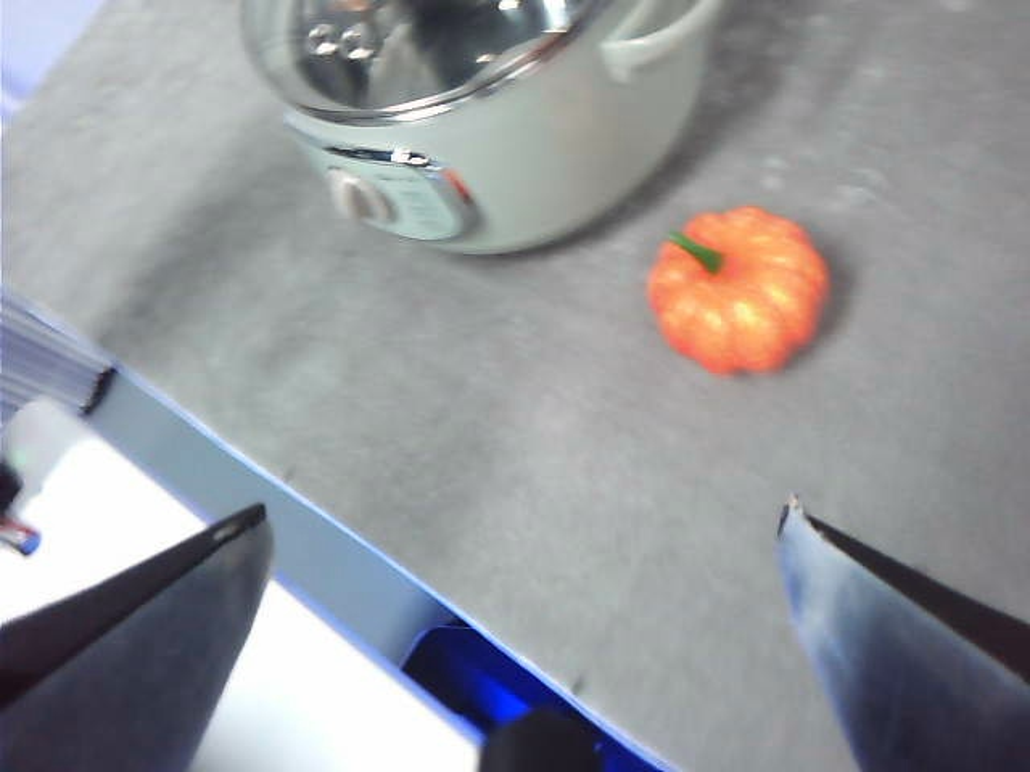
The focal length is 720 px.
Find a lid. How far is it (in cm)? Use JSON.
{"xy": [351, 60], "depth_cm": 47.7}
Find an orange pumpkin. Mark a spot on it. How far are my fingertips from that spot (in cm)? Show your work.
Where the fingertips would meet: pixel (527, 523), depth ≈ 13.4 cm
Orange pumpkin: pixel (737, 288), depth ≈ 34.2 cm
Ahead = object depth − fingertip depth = 34.2 − 13.4 = 20.8 cm
Right of the fingertips ≈ 9.9 cm
Down from the fingertips ≈ -7.1 cm
Total distance = √(ahead² + right² + down²) = √(20.8² + 9.9² + (-7.1)²) = 24.1 cm
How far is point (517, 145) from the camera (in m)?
0.35
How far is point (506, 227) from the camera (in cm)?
40.4
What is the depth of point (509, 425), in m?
0.41
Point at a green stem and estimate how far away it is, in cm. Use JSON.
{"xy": [710, 258], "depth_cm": 34.7}
